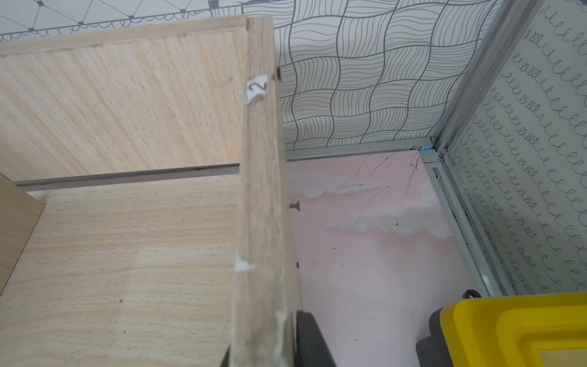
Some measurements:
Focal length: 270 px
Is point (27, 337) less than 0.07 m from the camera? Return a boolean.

false

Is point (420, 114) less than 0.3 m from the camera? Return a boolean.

false

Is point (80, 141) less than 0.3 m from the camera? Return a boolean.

true

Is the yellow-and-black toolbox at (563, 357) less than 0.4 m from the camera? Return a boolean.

true

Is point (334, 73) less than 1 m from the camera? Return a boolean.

true

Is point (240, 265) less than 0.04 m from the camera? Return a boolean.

false

